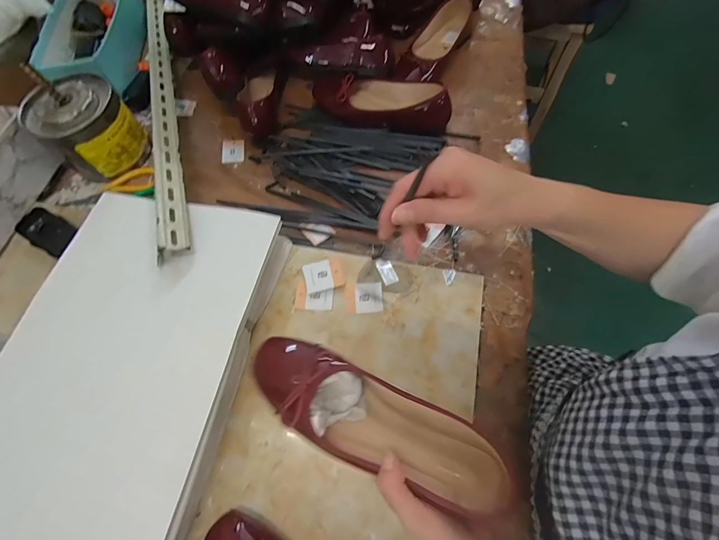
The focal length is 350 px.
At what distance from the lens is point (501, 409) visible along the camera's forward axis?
414mm

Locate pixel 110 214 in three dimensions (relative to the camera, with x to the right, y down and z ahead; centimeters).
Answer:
(-33.4, -7.5, 46.6)

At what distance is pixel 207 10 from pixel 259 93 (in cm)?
15.4

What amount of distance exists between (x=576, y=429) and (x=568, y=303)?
1.048m

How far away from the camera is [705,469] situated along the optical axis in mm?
194

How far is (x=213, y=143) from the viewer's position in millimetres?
626

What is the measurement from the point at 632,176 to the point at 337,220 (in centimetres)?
201.1

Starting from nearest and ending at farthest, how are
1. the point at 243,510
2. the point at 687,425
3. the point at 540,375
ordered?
the point at 687,425
the point at 243,510
the point at 540,375

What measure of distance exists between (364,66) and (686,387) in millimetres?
646

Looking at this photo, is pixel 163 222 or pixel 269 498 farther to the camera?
pixel 163 222

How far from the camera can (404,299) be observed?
46.6 cm

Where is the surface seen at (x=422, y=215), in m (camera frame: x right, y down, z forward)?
(0.049, -0.042, 0.270)

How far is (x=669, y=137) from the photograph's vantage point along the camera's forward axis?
162.2cm

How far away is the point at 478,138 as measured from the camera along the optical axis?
23.53 inches

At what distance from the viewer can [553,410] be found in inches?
16.47

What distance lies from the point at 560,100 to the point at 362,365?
5.301 ft

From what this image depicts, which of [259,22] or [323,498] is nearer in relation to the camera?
[323,498]

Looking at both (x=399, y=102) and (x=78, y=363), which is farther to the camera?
(x=399, y=102)

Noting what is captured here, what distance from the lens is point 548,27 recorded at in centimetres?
105.7

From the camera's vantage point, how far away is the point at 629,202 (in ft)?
1.024

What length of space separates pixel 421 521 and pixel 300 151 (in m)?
0.527

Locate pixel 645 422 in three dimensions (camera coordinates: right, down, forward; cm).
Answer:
(18.8, 10.0, 22.8)

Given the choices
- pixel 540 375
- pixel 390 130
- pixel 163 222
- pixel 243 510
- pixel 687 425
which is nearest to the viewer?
pixel 687 425
